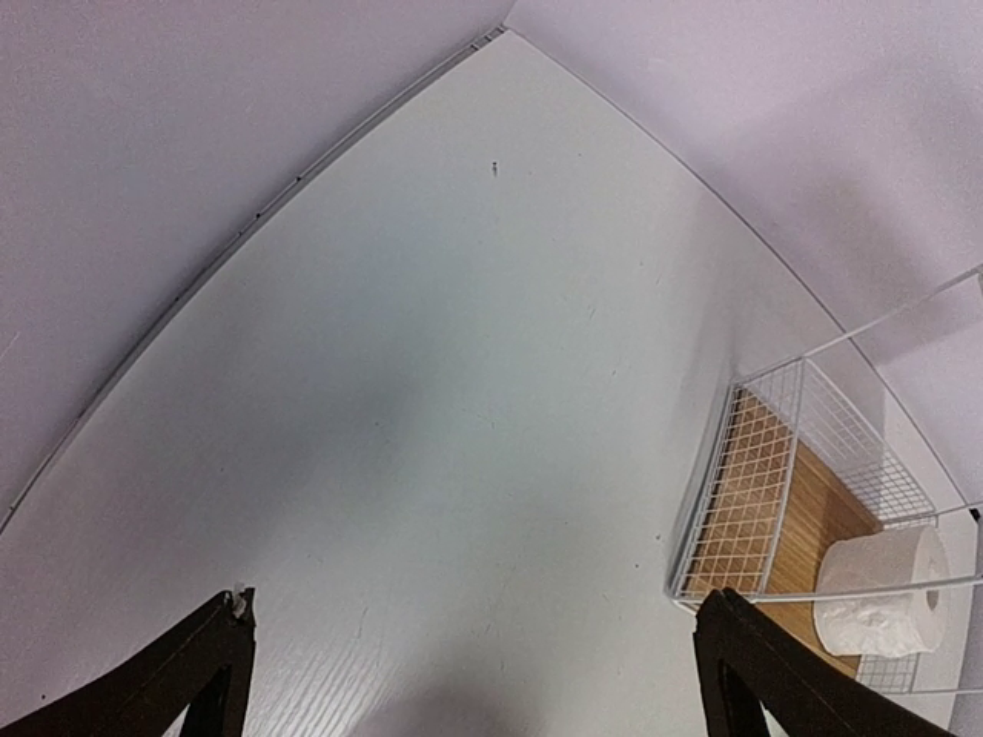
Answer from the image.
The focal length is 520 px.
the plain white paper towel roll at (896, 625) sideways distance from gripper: 337 mm right
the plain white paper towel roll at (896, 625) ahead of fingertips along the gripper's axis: 108 mm
